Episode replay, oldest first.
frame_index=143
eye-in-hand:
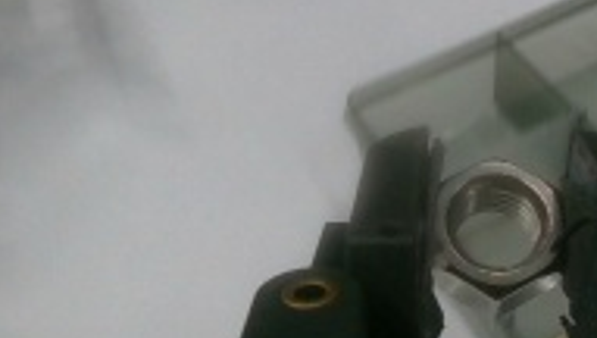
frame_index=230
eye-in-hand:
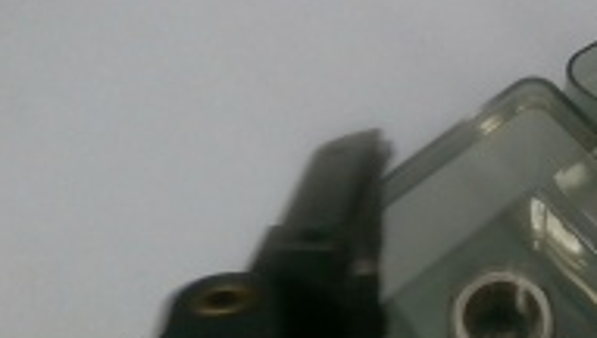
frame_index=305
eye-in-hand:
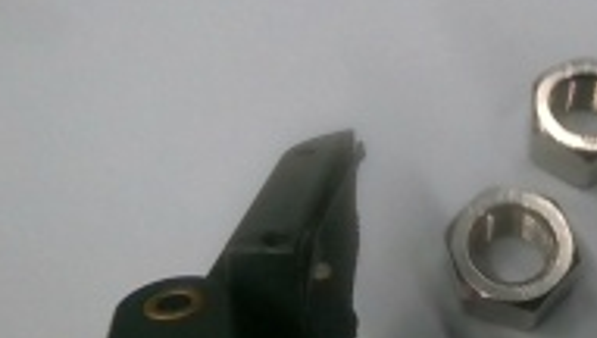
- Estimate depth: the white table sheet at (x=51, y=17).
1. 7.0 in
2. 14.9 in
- 1
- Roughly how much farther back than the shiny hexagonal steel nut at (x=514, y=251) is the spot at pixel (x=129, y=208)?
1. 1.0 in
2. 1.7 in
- 1
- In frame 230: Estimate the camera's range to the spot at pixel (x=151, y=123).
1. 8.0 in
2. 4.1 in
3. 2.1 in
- 1
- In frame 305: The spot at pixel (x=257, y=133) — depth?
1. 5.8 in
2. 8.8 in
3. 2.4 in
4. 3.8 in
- 1
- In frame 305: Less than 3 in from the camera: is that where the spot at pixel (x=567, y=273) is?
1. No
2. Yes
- 1
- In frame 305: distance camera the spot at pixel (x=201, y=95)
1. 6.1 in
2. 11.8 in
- 1
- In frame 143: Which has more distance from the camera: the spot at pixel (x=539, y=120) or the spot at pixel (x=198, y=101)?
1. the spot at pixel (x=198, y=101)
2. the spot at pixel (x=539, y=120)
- 1
